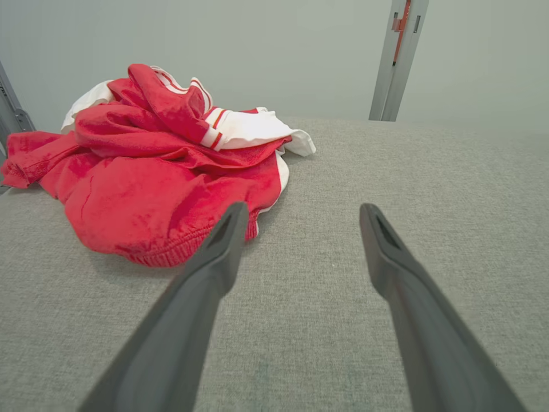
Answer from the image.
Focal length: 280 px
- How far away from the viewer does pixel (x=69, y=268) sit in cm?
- 21.2 centimetres
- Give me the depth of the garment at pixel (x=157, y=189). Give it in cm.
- 21.7 centimetres
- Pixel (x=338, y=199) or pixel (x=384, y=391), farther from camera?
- pixel (x=338, y=199)
